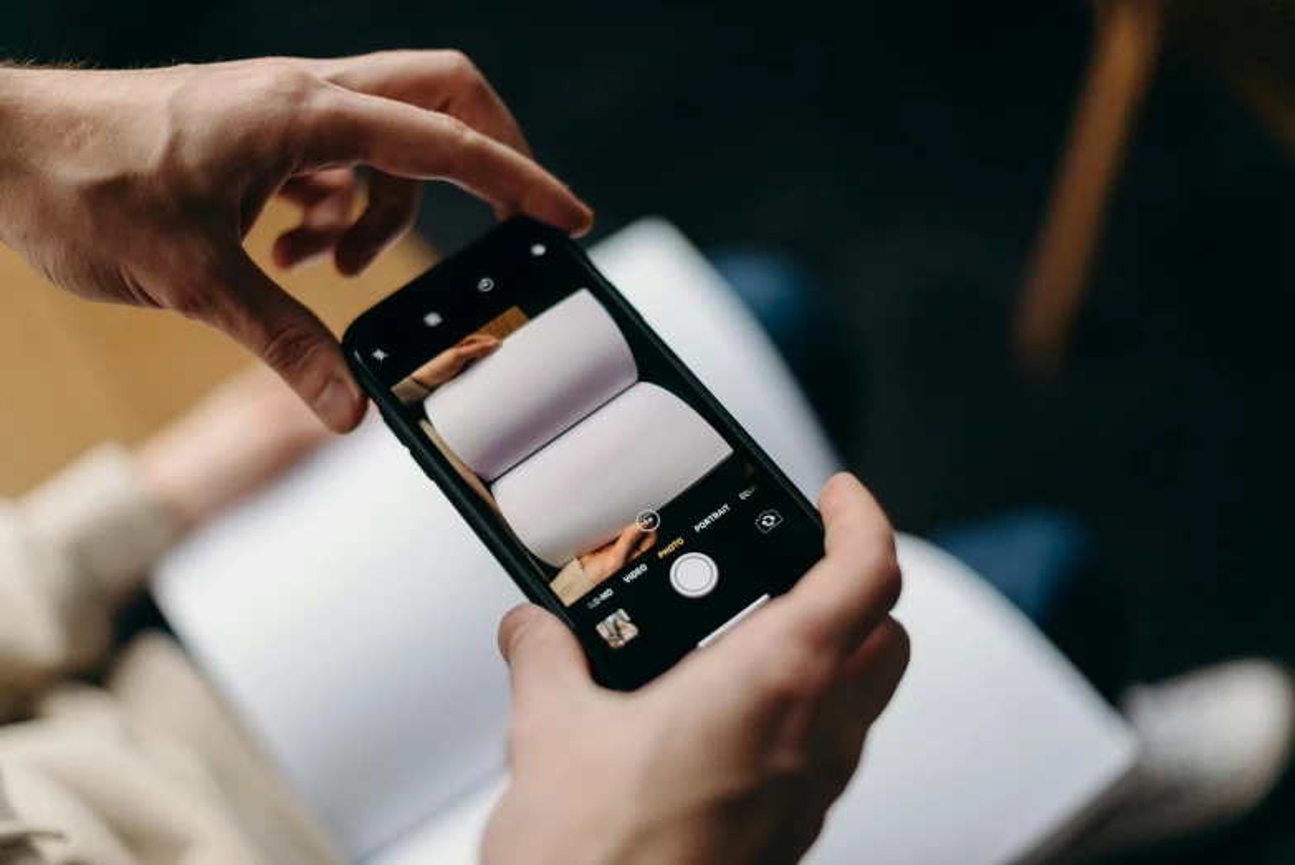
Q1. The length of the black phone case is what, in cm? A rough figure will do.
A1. 14 cm

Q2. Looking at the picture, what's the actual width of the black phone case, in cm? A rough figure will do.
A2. 8 cm

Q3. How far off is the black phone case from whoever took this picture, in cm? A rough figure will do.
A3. 46 cm

